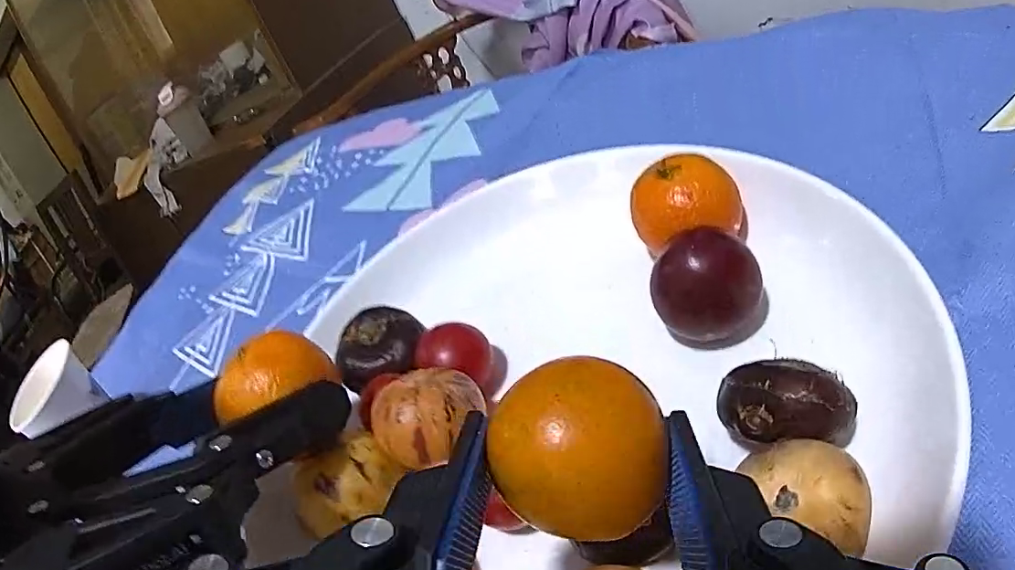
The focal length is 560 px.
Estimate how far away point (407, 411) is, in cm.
16.7
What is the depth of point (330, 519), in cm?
15.4
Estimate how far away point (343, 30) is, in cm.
109.7
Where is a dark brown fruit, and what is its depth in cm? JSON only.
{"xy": [770, 397], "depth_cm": 14.2}
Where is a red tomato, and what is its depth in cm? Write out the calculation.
Pixel: (456, 348)
Edge pixels: (420, 338), (493, 362)
Apparent size = sqrt((493 - 420)^2 + (362 - 338)^2) = 77 px
Real size: about 3.0 cm
Distance from the camera = focal length * real size / apparent size = 560 * 3.0 / 77 = 21.8 cm
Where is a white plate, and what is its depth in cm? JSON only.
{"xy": [537, 258], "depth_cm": 26.3}
